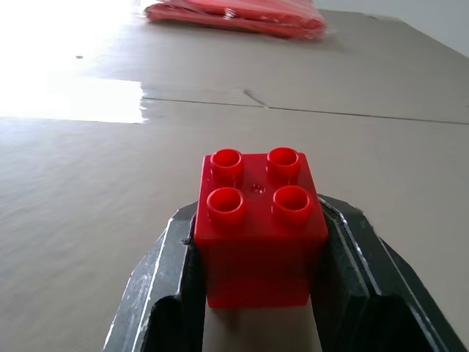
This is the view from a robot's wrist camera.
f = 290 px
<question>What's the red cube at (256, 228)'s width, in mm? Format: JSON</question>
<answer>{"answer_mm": 31}</answer>
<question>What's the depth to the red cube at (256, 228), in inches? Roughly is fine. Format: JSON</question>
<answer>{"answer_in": 3}</answer>
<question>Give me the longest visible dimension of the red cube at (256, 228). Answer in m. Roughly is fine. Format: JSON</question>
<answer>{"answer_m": 0.05}</answer>
